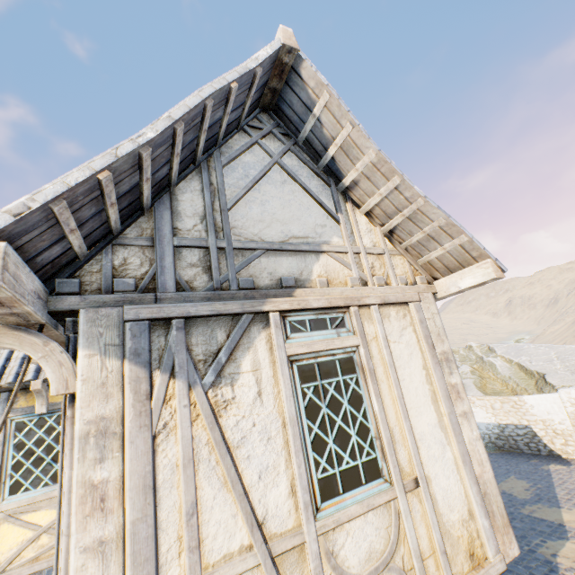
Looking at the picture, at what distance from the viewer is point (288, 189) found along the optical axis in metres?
3.70

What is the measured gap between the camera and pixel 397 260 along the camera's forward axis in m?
4.11

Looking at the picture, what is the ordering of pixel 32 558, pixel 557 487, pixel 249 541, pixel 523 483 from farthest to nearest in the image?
pixel 523 483 → pixel 557 487 → pixel 32 558 → pixel 249 541

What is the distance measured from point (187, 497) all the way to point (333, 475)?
126cm

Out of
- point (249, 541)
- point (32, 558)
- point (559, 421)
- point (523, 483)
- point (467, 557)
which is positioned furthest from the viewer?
point (559, 421)

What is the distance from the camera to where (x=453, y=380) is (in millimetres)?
3605

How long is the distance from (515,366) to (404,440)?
2474 cm

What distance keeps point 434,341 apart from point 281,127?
3552 millimetres

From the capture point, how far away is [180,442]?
2.14 metres

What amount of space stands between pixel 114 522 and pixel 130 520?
102 mm

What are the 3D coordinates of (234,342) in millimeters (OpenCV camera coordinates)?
(-480, 496, 2580)

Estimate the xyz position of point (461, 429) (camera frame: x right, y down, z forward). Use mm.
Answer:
(2049, 1668, 3389)

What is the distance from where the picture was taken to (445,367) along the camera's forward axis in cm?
362

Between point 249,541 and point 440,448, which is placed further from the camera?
point 440,448

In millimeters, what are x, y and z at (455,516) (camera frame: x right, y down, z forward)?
(1733, 2352, 2957)

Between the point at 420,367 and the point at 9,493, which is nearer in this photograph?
the point at 420,367

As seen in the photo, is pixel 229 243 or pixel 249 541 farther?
pixel 229 243

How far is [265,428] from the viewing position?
247cm

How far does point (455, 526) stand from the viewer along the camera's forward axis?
9.57 ft

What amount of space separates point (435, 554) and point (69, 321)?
3.92 m

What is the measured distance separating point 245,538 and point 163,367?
142 cm

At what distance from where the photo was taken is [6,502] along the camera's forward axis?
4.75 meters

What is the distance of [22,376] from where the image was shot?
2.25m
